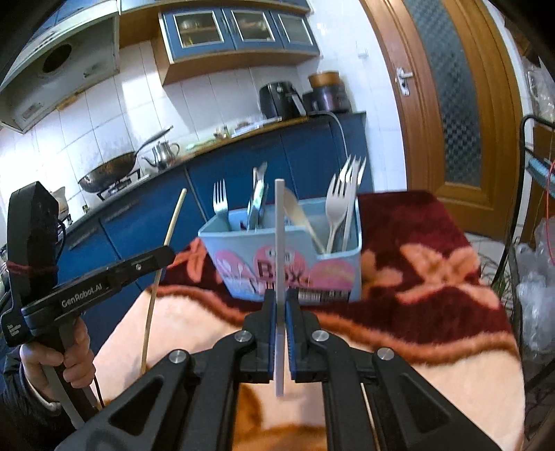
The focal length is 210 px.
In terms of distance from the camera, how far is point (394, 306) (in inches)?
7.79

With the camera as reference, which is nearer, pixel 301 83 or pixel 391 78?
pixel 391 78

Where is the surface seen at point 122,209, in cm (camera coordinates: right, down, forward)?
(-54.3, -11.2, 59.4)

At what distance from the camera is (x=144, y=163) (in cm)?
96.4

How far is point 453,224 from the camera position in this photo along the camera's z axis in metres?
0.27

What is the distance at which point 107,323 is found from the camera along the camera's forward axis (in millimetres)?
620

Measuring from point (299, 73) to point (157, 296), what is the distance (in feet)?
6.10

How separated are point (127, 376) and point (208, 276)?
0.23m

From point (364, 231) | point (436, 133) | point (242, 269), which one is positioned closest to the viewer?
point (242, 269)

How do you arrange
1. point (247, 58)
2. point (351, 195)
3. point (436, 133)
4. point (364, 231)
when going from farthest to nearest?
point (247, 58)
point (436, 133)
point (364, 231)
point (351, 195)

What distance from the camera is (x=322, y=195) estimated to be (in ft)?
3.83

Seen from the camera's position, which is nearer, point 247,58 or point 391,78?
point 391,78

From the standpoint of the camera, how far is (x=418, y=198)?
38.0 centimetres

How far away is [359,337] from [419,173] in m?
1.30

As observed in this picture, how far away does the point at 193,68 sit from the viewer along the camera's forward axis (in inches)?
32.57

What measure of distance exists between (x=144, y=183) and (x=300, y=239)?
25.97 inches

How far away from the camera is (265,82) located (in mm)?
1244

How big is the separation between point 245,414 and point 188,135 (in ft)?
4.35

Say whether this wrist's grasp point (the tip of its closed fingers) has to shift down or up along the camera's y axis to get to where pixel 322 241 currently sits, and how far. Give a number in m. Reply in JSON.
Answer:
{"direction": "up", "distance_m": 0.035}

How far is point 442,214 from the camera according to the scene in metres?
0.31

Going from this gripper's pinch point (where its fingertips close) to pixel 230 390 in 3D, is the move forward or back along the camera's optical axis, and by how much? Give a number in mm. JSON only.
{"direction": "back", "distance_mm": 76}

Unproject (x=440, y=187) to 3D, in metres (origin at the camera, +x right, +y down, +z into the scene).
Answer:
(1.000, -0.328, 1.001)

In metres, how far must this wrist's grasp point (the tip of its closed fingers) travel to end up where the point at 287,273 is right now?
0.10

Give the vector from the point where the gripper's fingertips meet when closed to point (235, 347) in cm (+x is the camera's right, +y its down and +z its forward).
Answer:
(-1.7, 0.4, -5.7)

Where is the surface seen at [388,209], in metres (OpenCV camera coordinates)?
(0.217, -0.062, 0.376)

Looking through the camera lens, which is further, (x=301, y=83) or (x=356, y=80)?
(x=301, y=83)

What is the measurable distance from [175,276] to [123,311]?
0.54m
